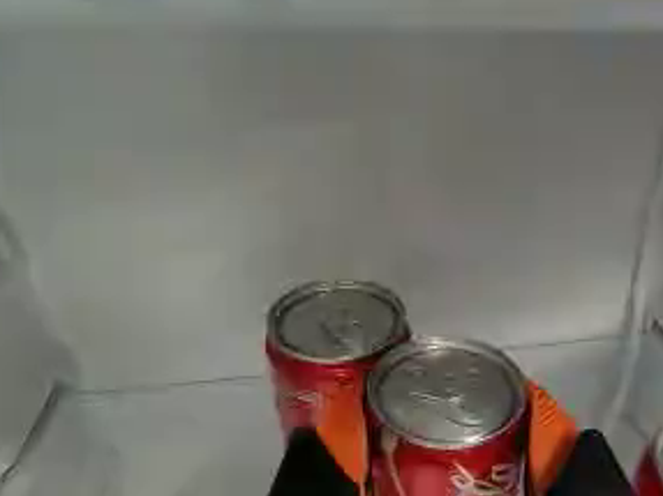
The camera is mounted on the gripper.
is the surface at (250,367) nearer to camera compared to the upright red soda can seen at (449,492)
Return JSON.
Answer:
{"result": false}
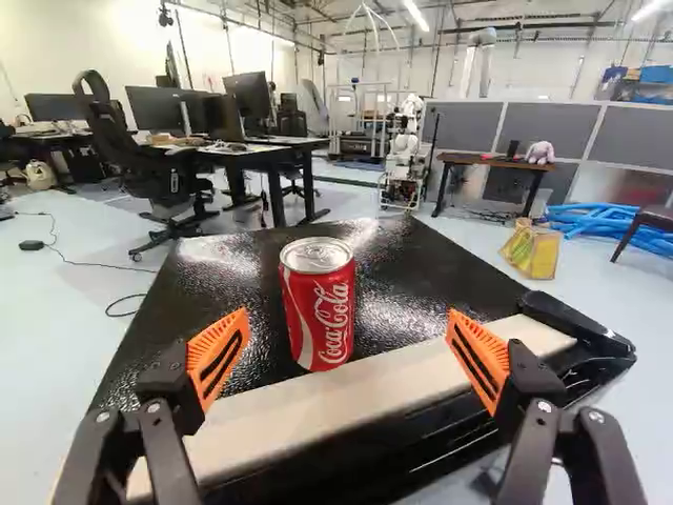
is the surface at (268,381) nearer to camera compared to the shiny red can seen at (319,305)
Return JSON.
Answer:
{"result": false}
